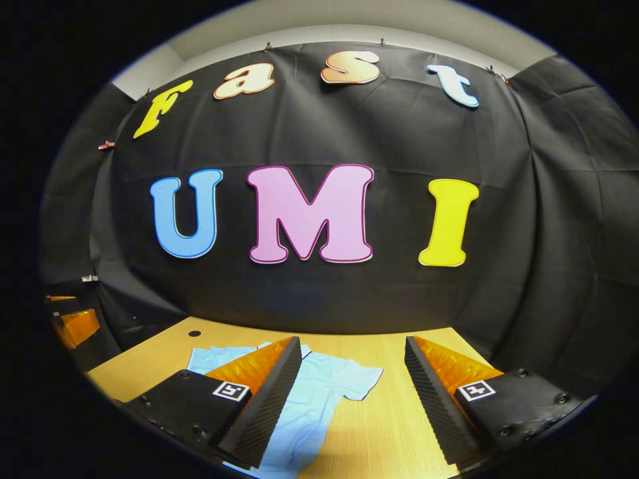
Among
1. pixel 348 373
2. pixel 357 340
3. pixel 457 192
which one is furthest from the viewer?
pixel 357 340

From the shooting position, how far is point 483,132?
46.7 cm

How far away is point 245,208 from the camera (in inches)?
23.32

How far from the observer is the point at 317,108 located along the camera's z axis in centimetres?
53.1

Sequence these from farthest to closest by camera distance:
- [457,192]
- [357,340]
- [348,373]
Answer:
[357,340]
[457,192]
[348,373]

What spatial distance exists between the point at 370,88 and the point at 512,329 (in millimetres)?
1066

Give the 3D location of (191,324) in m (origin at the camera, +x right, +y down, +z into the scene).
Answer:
(-0.567, 0.396, 0.726)

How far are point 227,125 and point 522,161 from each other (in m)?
1.026

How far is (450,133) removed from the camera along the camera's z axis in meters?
0.491

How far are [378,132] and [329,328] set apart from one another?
730 millimetres

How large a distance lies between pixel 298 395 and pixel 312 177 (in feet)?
2.059

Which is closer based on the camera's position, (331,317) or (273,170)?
(273,170)

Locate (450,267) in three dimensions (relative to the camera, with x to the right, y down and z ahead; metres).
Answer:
(0.403, 0.097, 0.564)

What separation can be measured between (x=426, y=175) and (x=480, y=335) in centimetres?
69.7

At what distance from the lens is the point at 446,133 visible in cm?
49.4

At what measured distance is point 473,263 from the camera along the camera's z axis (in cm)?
55.1

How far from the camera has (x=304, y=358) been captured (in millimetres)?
534

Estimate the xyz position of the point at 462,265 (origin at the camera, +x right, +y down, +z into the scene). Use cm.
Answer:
(44.6, 9.1, 55.8)

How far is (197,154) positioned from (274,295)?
60.1 cm

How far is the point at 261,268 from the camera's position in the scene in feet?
2.051

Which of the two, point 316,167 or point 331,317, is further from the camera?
point 331,317

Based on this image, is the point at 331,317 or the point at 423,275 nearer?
the point at 423,275

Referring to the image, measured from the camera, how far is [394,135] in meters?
0.519
